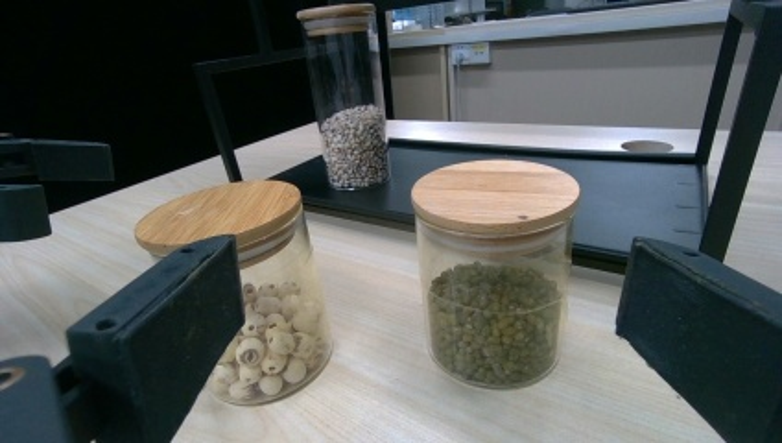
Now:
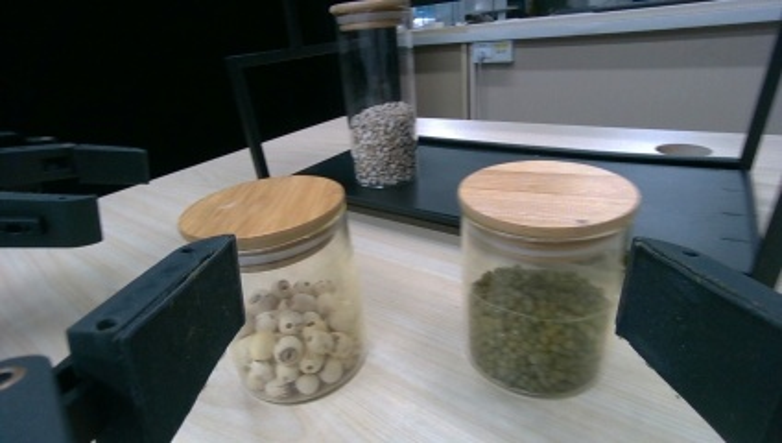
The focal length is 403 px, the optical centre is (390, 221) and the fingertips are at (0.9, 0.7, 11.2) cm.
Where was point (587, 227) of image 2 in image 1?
[528, 223]
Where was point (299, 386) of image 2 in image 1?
[262, 387]
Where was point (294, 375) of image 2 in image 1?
[256, 376]
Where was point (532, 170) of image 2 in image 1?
[483, 169]
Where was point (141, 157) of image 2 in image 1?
[103, 152]
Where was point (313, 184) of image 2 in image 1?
[272, 188]
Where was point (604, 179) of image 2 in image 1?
[549, 176]
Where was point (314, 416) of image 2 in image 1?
[277, 416]
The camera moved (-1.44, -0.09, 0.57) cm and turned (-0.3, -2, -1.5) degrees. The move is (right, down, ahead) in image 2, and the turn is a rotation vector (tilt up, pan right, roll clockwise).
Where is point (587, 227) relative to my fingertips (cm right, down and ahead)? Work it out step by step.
In image 1: (528, 223)
Lens distortion: small
Without the rotation = (528, 223) rotated by (0.3, 2, 1.5) degrees = (544, 225)
Disparity in x = 544 - 587 = -43 px
Pixels from centre = 544 - 390 = 154 px
Depth = (focal length * move right - pixels from centre * move ahead) / disparity = (403 * (-1.44) - 154 * 0.57) / (-43) = (-580.32 - 87.78) / (-43) = -668.1 / (-43) = 15.5 cm
Right of the camera = (x - centre x) * depth / focal length = (587 - 390) * 15.5 / 403 = 7.6 cm
Down from the camera = (y - centre y) * depth / focal length = (227 - 221) * 15.5 / 403 = 0.2 cm
Offset = (right, down, depth) - fingertips = (7.6, 0.2, 15.5) - (0.9, 0.7, 11.2) = (6.7, -0.5, 4.3) cm
Between the fingers? no
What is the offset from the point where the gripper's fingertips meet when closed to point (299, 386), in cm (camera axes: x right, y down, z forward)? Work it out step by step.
In image 1: (262, 387)
Lens distortion: small
Without the rotation = (262, 387) rotated by (0.3, 2, 1.5) degrees = (273, 380)
Disparity in x = 273 - 299 = -26 px
Pixels from centre = 273 - 390 = -117 px
Depth = (focal length * move right - pixels from centre * move ahead) / disparity = (403 * (-1.44) - (-117) * 0.57) / (-26) = (-580.32 - (-66.69)) / (-26) = -513.63 / (-26) = 19.8 cm
Right of the camera = (x - centre x) * depth / focal length = (299 - 390) * 19.8 / 403 = -4.5 cm
Down from the camera = (y - centre y) * depth / focal length = (386 - 221) * 19.8 / 403 = 8.1 cm
Offset = (right, down, depth) - fingertips = (-4.5, 8.1, 19.8) - (0.9, 0.7, 11.2) = (-5.4, 7.4, 8.6) cm
Between the fingers? no
